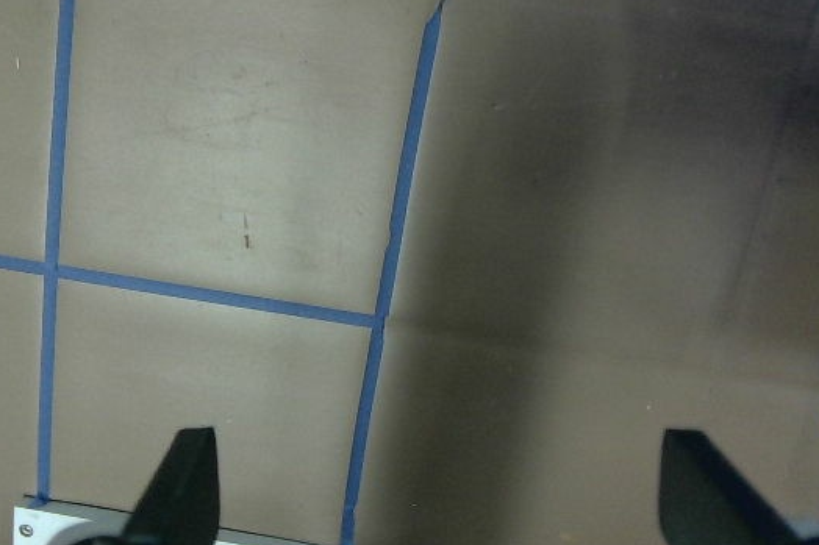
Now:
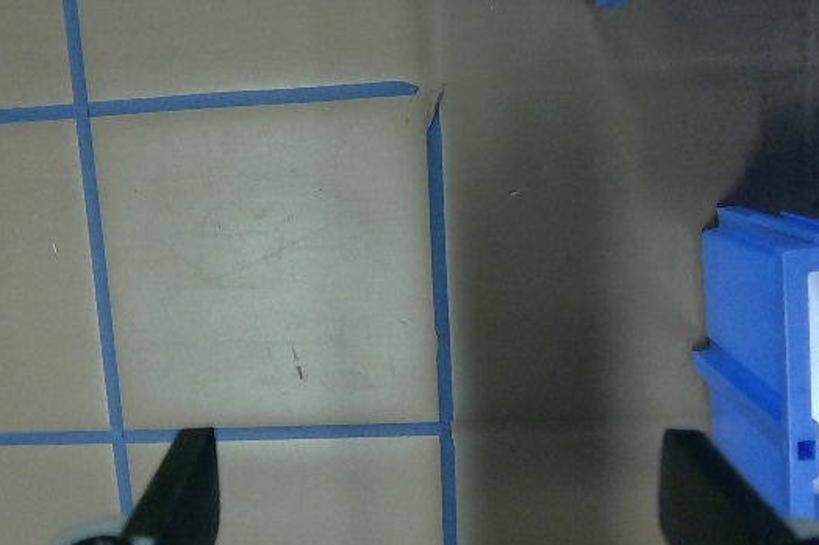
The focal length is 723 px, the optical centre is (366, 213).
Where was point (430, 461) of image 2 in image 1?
[357, 351]
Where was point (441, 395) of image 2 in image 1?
[381, 291]
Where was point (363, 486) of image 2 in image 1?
[286, 363]
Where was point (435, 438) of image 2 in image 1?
[366, 329]
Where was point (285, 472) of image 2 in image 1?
[212, 335]
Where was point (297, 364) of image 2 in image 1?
[246, 233]
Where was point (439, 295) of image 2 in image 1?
[401, 194]
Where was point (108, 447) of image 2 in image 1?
[39, 278]
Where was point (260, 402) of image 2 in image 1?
[201, 262]
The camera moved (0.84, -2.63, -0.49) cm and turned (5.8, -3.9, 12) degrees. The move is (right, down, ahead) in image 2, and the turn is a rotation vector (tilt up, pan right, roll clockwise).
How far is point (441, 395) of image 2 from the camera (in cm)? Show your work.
In image 1: (381, 291)
Lens distortion: small
With the camera's turn undone = (381, 291) rotated by (-5.8, 3.9, -12) degrees = (455, 356)
Shift in y = 356 - 395 = -39 px
Pixels from centre = 356 - 213 = 143 px
Depth = (focal length * move down - pixels from centre * move ahead) / shift = (723 * (-2.63) - 143 * (-0.49)) / (-39) = (-1901.49 - (-70.07)) / (-39) = -1831.42 / (-39) = 47.0 cm
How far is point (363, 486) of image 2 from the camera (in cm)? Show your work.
In image 1: (286, 363)
Lens distortion: small
With the camera's turn undone = (286, 363) rotated by (-5.8, 3.9, -12) degrees = (375, 449)
Shift in y = 449 - 486 = -37 px
Pixels from centre = 449 - 213 = 236 px
Depth = (focal length * move down - pixels from centre * move ahead) / shift = (723 * (-2.63) - 236 * (-0.49)) / (-37) = (-1901.49 - (-115.64)) / (-37) = -1785.85 / (-37) = 48.3 cm
